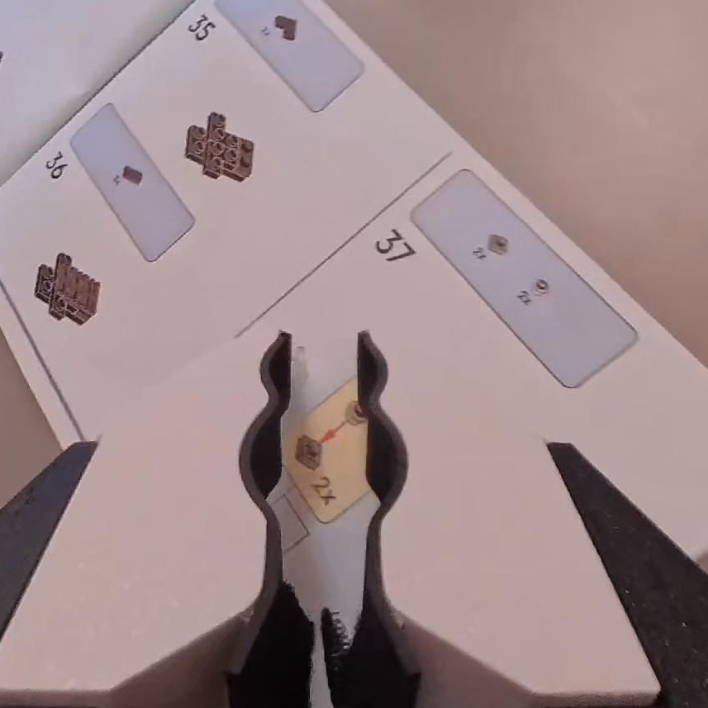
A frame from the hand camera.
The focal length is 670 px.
- The surface at (102, 546) and the surface at (37, 220): which one is nearer to the camera? Use a full sentence.
- Comparing how far the surface at (102, 546) and the surface at (37, 220) are from the camera, the nearer is the surface at (102, 546).
- What distance is the surface at (633, 192) from the camera at? Use a full sentence.
- The surface at (633, 192) lies at roughly 140 mm from the camera.
- between the surface at (393, 590) and the surface at (381, 290) which is further from camera
Use a full sentence.
- Comparing the surface at (381, 290) and the surface at (393, 590), the more distant object is the surface at (381, 290).
- How far off is the surface at (151, 375) from whoever took this picture? Use a full sentence.
- The surface at (151, 375) appears at a camera distance of 168 mm.
